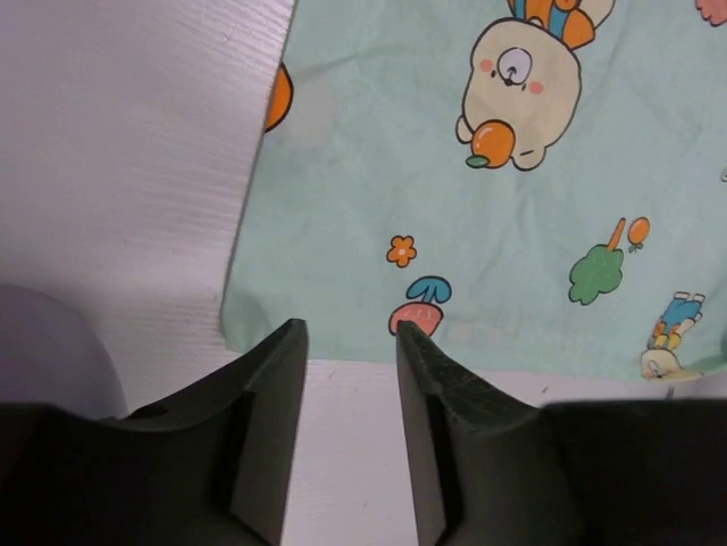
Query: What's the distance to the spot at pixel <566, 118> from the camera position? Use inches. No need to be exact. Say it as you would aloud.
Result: nine inches
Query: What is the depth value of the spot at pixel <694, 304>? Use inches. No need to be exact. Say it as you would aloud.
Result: fifteen inches
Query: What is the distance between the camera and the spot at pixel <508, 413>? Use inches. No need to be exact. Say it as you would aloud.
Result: three inches
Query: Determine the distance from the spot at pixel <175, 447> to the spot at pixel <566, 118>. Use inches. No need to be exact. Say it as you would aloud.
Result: ten inches
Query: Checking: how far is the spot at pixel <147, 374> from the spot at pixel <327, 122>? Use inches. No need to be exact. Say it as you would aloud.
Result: five inches
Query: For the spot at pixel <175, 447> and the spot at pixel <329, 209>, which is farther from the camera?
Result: the spot at pixel <329, 209>
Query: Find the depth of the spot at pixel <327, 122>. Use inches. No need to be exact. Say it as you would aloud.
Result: seven inches
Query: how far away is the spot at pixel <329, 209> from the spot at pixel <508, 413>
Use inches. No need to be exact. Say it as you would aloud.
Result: five inches
